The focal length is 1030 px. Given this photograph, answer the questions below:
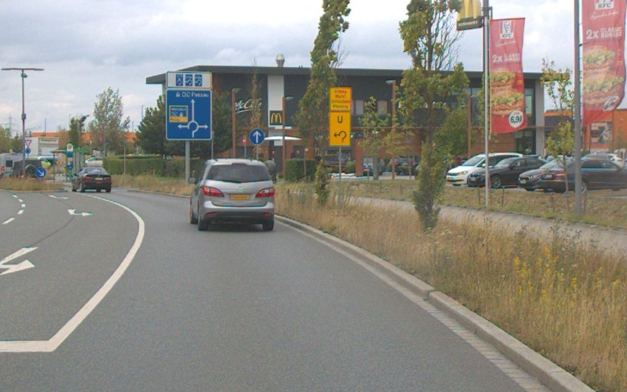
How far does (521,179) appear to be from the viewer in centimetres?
4743

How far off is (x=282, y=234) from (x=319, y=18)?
8.96m

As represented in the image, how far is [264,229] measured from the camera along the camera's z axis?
23.5 m

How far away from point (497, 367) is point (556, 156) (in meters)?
27.3

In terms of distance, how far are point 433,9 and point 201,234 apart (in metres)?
7.06

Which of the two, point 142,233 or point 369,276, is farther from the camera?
point 142,233

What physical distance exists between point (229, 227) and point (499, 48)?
17032 mm

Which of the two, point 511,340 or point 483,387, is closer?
point 483,387

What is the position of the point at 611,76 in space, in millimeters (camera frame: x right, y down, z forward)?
(8763, -3339, 30348)

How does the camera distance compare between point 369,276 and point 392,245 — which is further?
point 392,245

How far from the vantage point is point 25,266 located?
14795mm

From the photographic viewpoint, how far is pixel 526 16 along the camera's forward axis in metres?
37.2

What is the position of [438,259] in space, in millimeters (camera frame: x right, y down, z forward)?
(1603, 768, 13300)

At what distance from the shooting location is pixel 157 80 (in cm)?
5500

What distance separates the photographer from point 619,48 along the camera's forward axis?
30086 mm

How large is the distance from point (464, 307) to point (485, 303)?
231 mm

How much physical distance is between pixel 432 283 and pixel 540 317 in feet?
10.4

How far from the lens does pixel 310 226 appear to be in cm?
2349

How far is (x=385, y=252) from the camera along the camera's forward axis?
16.2 metres

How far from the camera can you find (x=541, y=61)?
114ft

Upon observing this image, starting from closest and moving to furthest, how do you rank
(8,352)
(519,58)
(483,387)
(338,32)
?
(483,387) → (8,352) → (338,32) → (519,58)

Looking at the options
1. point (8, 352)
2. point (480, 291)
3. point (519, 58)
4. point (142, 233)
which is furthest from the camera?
point (519, 58)

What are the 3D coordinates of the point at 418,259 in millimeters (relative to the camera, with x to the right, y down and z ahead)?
(1441, 820, 14192)
